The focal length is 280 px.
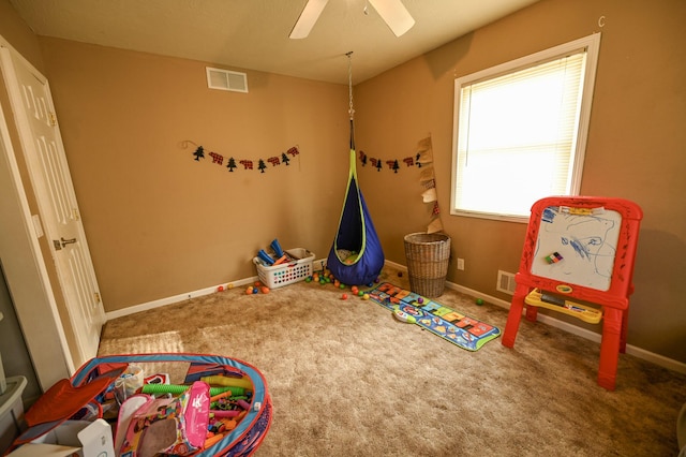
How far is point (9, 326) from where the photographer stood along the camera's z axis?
3.91 ft

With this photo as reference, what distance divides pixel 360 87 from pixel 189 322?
10.7 ft

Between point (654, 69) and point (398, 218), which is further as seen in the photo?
point (398, 218)

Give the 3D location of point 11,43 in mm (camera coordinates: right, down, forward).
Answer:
(-1897, -1058, 1610)

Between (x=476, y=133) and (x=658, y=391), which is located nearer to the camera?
(x=658, y=391)

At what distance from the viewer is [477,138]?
250 centimetres

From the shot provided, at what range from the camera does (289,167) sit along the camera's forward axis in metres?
3.37

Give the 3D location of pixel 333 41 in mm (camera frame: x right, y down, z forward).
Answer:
(-78, -1593, 2398)

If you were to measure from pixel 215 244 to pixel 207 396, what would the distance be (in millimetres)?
1861

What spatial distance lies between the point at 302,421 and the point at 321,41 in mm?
2740

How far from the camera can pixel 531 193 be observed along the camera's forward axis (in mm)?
2215

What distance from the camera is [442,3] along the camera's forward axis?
1916 millimetres

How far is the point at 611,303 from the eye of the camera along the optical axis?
157 cm

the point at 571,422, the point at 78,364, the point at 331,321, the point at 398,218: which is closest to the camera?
the point at 571,422

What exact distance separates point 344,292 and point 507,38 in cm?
258

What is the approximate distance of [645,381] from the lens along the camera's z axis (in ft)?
5.26

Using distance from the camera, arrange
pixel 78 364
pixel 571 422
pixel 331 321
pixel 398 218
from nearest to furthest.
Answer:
pixel 571 422
pixel 78 364
pixel 331 321
pixel 398 218

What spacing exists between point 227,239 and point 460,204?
2.45 meters

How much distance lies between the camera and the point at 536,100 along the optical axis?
210cm

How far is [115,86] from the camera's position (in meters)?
2.37

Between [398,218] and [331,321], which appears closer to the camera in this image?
[331,321]

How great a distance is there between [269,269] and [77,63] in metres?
2.31

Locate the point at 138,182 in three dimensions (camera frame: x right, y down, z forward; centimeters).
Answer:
(-186, -41, 256)
